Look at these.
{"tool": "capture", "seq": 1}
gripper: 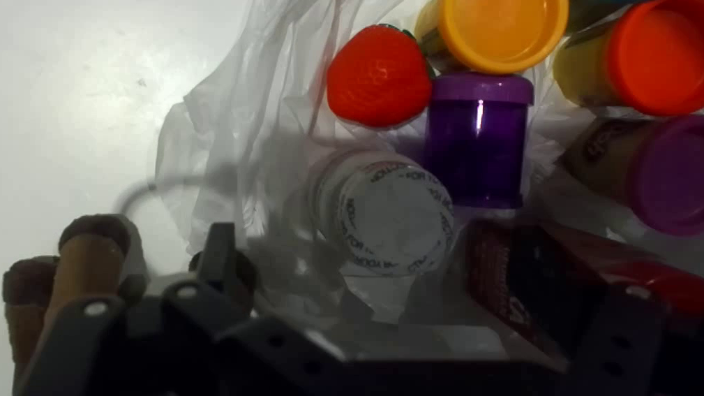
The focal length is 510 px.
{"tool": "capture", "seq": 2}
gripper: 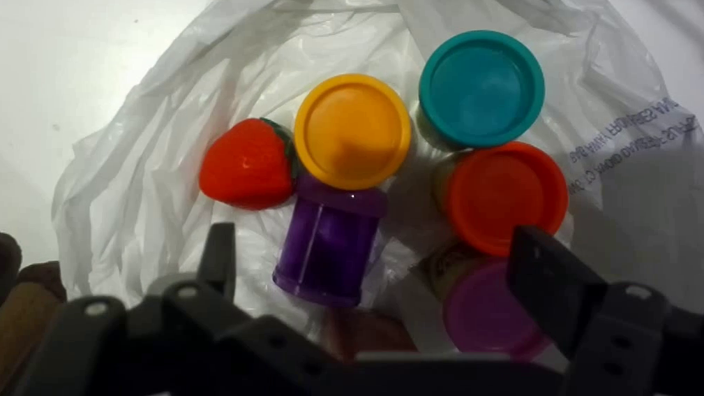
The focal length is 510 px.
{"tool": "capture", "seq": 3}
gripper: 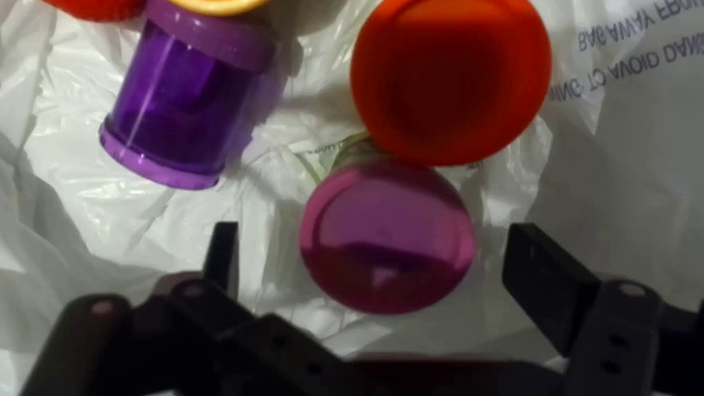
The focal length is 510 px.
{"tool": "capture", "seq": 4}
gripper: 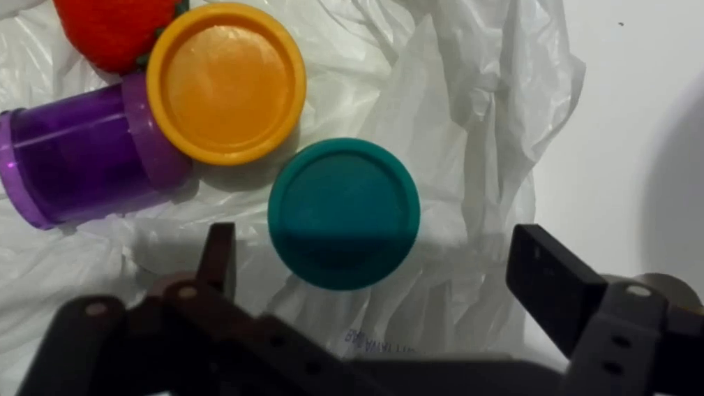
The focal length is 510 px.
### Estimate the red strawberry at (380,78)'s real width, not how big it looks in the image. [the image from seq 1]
45 millimetres

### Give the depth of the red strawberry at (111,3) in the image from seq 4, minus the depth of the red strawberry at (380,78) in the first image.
-45 millimetres

